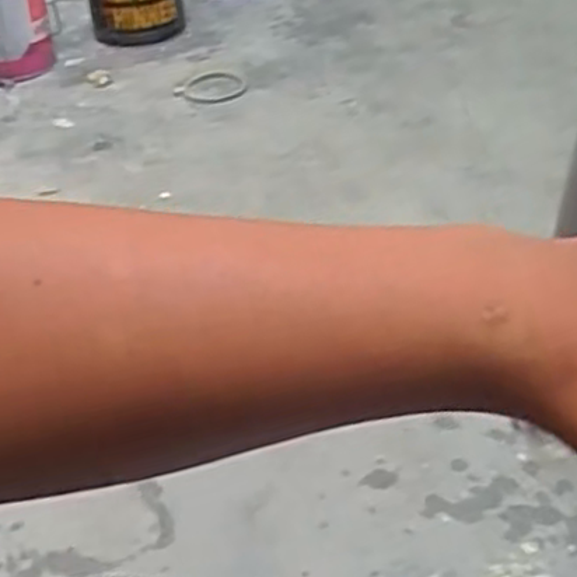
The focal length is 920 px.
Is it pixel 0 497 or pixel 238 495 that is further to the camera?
pixel 238 495

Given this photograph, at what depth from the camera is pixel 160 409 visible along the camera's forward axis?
0.251 metres

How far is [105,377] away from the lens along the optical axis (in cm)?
24.5

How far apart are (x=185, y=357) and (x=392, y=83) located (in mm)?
1342

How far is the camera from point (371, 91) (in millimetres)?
1496

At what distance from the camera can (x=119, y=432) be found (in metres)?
0.252

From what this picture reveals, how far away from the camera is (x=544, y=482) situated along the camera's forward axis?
2.754ft

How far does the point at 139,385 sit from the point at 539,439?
690mm

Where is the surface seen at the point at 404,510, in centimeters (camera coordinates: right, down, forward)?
(10.0, 18.8, 83.3)

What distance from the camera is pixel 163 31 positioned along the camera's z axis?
1701mm

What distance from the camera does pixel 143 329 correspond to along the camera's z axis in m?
0.242

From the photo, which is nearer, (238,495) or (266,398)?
(266,398)

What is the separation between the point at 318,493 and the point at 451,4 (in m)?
1.119

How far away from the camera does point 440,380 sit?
9.76 inches

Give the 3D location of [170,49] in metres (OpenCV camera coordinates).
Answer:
(-0.225, -0.454, 1.691)

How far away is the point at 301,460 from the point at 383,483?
78mm

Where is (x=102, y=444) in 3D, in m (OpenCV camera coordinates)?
(-0.050, 0.041, 0.255)

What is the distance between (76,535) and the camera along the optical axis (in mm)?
831

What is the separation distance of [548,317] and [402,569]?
1.918 ft

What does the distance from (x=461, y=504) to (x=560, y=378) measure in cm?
61.7

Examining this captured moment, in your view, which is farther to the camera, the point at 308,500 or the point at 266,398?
the point at 308,500
